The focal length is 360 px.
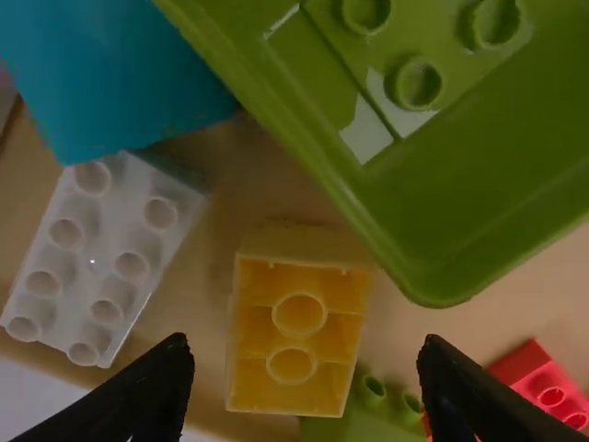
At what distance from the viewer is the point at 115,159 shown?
82 mm

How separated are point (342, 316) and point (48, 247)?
0.249 ft

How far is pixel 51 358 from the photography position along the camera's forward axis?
0.338ft

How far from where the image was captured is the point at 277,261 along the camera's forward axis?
0.080 m

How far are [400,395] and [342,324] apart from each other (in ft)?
0.171

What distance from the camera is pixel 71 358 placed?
10.0 centimetres

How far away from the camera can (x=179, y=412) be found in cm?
8.5

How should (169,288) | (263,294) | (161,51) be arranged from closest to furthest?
(161,51) < (263,294) < (169,288)

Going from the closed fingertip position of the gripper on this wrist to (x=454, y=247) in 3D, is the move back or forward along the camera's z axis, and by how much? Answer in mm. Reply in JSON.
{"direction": "back", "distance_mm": 35}

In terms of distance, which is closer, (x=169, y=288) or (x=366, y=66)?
(x=366, y=66)

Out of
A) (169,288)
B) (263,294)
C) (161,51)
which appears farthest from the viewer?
(169,288)

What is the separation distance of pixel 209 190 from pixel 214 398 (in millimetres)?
76

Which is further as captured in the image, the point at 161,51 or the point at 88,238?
the point at 88,238

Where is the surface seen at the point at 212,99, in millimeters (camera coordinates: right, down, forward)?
(-17, -23, 66)

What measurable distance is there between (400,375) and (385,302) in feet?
0.105

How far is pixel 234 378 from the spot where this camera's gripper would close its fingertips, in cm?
1.9

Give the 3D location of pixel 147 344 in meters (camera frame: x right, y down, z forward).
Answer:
(-0.050, 0.039, 0.115)

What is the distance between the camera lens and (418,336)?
118mm

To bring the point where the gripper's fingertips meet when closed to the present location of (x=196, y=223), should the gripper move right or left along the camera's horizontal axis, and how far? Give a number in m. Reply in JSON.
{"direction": "left", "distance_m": 0.030}

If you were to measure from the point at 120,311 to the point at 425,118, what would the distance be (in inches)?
3.48

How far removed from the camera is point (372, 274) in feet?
0.265

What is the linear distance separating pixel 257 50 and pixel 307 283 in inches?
1.97

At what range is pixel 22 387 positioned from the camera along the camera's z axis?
0.121 meters

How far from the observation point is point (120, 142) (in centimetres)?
6.4

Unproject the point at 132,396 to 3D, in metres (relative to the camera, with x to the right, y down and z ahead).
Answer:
(-0.030, 0.031, 0.064)

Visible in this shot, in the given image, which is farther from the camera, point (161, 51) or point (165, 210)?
point (165, 210)

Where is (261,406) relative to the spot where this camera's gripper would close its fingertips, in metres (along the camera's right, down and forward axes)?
(-0.011, 0.014, 0.001)
